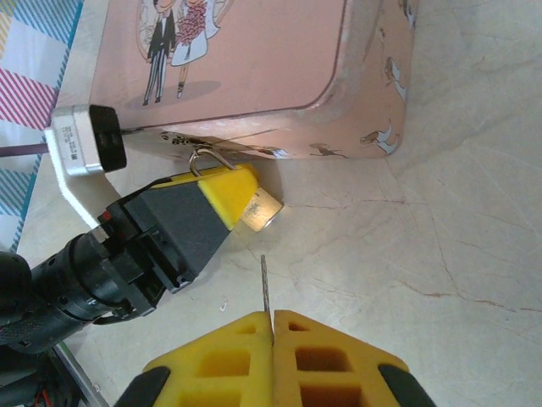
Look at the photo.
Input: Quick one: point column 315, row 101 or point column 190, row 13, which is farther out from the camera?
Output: Point column 190, row 13.
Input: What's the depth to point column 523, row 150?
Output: About 16.3 cm.
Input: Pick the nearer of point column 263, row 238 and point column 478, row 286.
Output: Point column 478, row 286.
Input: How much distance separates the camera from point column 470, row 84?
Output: About 18.2 cm.
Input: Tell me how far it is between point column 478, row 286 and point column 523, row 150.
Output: About 7.1 cm.
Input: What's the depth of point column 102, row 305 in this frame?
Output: About 22.0 cm.
